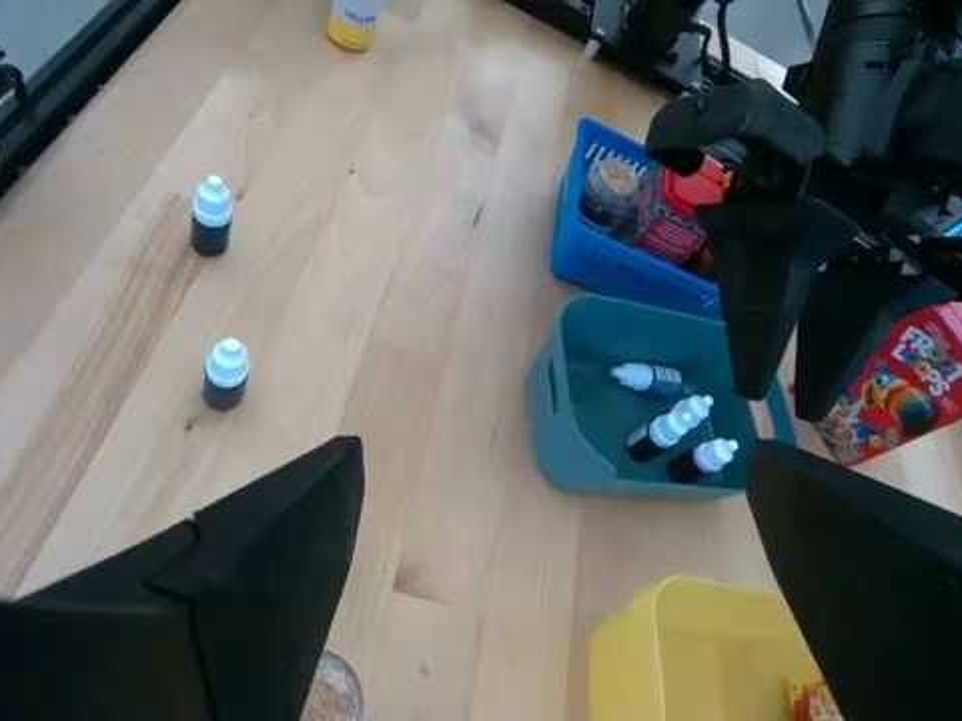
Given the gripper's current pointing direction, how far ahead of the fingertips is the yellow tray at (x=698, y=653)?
17.6 centimetres
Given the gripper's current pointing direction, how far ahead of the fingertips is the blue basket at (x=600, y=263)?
32.3 centimetres
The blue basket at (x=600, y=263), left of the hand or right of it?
right
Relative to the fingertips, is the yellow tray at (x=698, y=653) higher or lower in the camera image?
lower
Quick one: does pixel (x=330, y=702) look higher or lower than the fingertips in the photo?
lower
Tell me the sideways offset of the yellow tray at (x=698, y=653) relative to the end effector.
9.5 centimetres right
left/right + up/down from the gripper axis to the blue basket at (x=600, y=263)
5.3 centimetres right, 3.6 centimetres down
